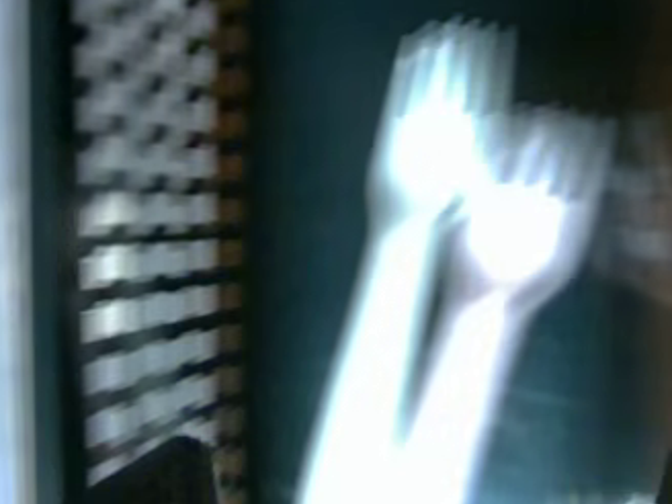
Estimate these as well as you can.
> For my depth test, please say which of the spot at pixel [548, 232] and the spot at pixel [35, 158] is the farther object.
The spot at pixel [548, 232]
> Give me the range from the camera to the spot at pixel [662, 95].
18.1 cm
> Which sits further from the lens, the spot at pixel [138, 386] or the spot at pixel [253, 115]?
The spot at pixel [253, 115]
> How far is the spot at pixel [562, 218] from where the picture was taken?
19.1 cm
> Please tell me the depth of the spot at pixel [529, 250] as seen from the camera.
19.3 cm
